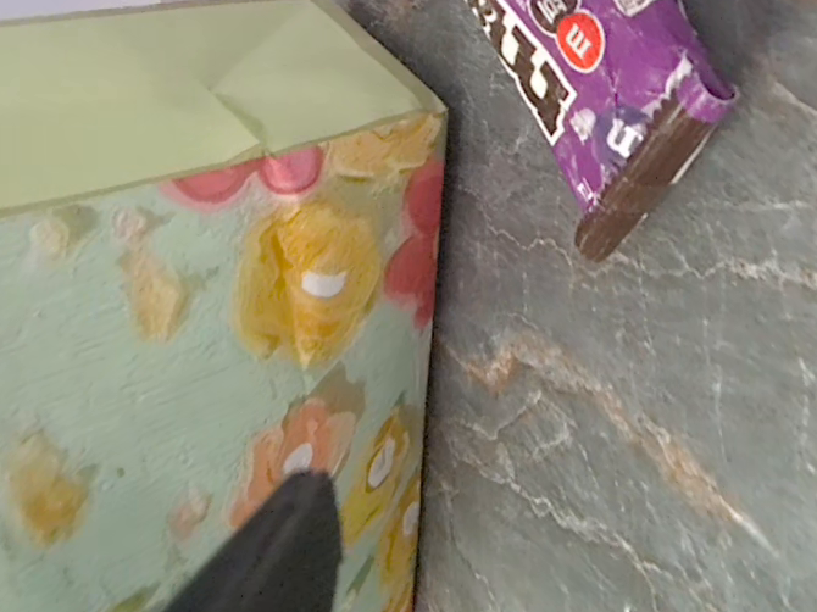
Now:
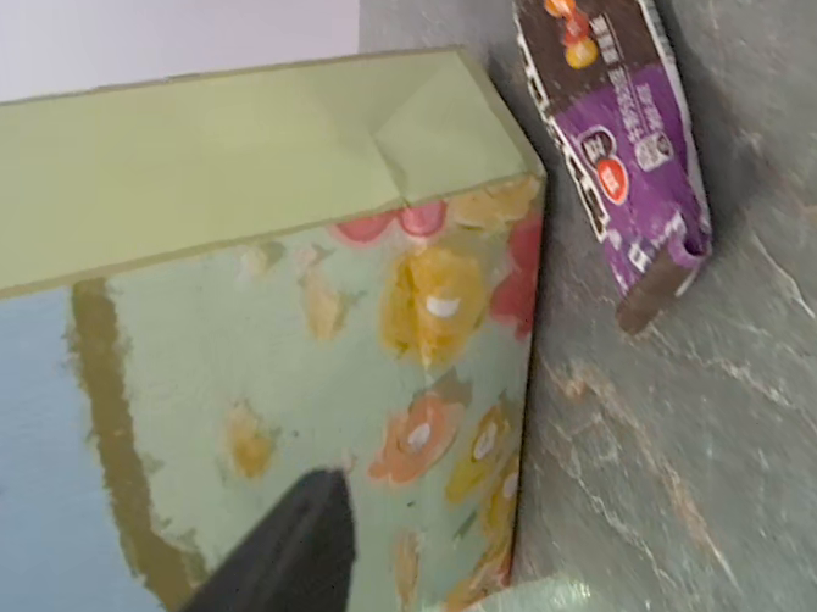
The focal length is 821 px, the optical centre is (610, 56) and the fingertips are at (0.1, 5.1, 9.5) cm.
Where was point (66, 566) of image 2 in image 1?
out of view
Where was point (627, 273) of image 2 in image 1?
[598, 171]
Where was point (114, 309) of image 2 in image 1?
out of view
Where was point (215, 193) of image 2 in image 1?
out of view
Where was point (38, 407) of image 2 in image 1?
out of view
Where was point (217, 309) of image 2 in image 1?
out of view
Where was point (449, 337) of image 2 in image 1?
[333, 324]
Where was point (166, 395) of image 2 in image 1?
out of view
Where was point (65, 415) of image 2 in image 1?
out of view
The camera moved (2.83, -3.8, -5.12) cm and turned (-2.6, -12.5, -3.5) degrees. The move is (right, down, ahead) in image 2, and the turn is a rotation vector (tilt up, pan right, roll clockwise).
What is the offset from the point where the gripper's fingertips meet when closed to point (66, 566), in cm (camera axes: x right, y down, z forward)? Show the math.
Same point in image 1: out of view, so can't triangulate
Depth by eye: about 23.9 cm
Right of the camera: about -15.9 cm
Down from the camera: about 13.9 cm
From the fingertips = (right, down, depth) - fingertips = (-15.9, 13.9, 23.9) - (0.1, 5.1, 9.5) = (-16.0, 8.8, 14.4) cm
Between the fingers? no
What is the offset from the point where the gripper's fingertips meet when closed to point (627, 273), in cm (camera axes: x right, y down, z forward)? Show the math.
Same point in image 1: (598, 171)
Lens distortion: small
Without the rotation = (598, 171) rotated by (2.6, 12.5, 3.5) degrees = (773, 140)
Shift in x = 773 - 627 = 146 px
Pixels from centre = 773 - 610 = 163 px
Depth = (focal length * move right - pixels from centre * move ahead) / shift = (821 * 2.83 - 163 * (-5.12)) / 146 = (2323.43 - (-834.56)) / 146 = 3157.99 / 146 = 21.6 cm
Right of the camera: about 0.4 cm
Down from the camera: about 5.3 cm
From the fingertips = (right, down, depth) - fingertips = (0.4, 5.3, 21.6) - (0.1, 5.1, 9.5) = (0.3, 0.2, 12.1) cm
Between the fingers? no
